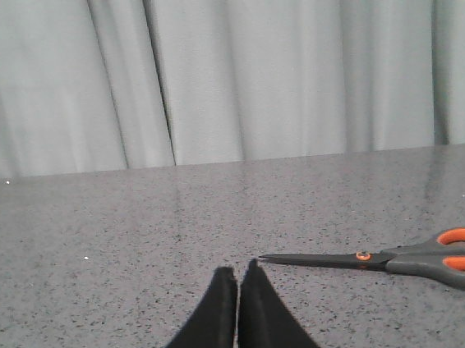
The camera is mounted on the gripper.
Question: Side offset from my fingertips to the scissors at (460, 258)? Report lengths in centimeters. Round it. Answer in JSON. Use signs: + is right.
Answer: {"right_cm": 16}

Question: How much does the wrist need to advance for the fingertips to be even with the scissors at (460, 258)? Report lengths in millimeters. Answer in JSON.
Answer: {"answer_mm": 160}

